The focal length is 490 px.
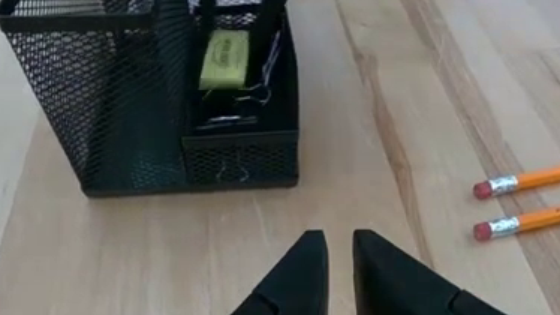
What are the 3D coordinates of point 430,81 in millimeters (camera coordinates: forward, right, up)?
(295, 92, 46)

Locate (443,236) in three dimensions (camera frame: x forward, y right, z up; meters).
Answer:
(0.225, 0.077, -0.037)

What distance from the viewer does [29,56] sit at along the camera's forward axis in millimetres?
171

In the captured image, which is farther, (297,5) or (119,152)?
(297,5)

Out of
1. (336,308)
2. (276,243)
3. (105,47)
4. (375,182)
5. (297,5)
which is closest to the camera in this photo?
(105,47)

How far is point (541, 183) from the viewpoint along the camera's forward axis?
24.2 centimetres

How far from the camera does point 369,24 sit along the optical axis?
33.4 centimetres

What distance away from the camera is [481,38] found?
324 millimetres

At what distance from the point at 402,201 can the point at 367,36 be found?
0.442 feet

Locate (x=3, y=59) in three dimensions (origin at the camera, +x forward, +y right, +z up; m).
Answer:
(0.308, -0.174, 0.062)

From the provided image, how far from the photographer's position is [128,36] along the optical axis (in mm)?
173

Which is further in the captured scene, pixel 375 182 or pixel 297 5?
pixel 297 5

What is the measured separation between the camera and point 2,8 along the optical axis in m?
0.17

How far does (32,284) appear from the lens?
0.21 m

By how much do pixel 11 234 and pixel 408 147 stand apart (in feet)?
0.66

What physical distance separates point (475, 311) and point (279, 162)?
6.59 inches

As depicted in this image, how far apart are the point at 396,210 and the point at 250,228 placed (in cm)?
7.1

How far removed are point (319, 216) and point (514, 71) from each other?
16.8 cm

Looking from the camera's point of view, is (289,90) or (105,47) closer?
(105,47)

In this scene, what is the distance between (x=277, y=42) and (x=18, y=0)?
137 millimetres

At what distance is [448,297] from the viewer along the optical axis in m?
0.07

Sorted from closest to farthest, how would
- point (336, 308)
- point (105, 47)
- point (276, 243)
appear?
point (105, 47), point (336, 308), point (276, 243)

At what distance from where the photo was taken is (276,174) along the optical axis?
235mm
